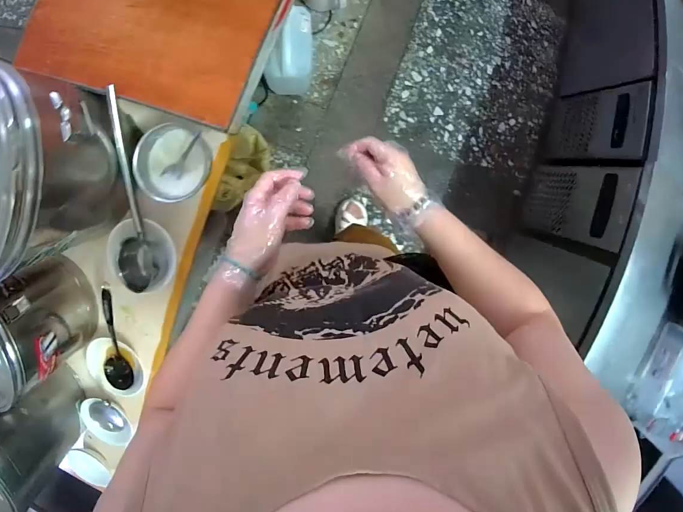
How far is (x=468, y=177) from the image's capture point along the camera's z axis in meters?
1.448

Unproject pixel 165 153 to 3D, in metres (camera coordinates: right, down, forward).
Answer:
(-0.380, -0.221, 0.704)

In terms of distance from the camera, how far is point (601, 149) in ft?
3.059

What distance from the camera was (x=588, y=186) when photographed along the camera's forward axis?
97.2 cm

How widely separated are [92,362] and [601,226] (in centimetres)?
147.3

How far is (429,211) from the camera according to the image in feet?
1.402

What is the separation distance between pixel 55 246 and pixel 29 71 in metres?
0.405

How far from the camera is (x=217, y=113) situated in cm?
59.5

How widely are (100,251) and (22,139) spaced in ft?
1.571

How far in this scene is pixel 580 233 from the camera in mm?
958

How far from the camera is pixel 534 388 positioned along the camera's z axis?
0.215 m

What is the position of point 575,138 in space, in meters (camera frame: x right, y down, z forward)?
(0.870, -0.399, 1.082)

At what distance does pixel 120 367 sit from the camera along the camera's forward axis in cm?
79.8

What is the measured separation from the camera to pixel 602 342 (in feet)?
2.584

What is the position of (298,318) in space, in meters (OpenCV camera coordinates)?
(-0.034, 0.051, 0.293)
